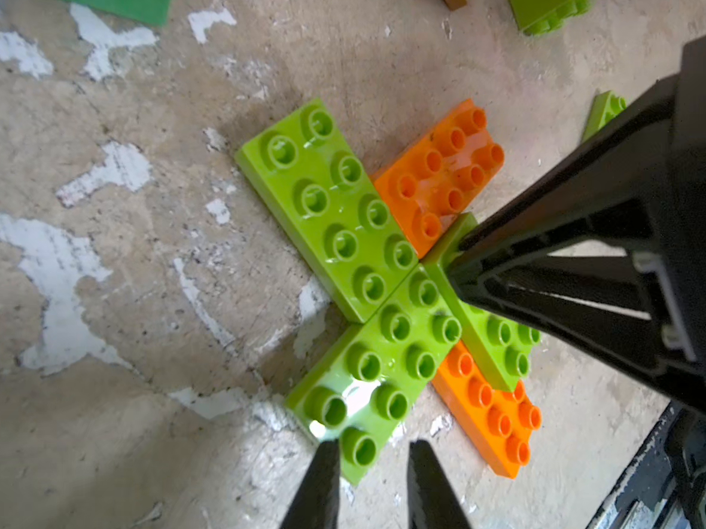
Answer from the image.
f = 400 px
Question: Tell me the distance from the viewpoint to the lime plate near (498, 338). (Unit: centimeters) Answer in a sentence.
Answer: I'd say 15.9 cm.

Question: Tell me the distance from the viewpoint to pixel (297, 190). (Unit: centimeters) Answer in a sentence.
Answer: I'd estimate 12.1 cm.

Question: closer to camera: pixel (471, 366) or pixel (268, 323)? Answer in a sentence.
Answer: Pixel (268, 323) is the nearer one.

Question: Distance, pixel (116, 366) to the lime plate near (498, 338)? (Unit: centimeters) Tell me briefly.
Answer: Straight line: 12.9 cm.

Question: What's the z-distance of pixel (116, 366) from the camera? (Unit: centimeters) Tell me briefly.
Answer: Looks like 11.4 cm.

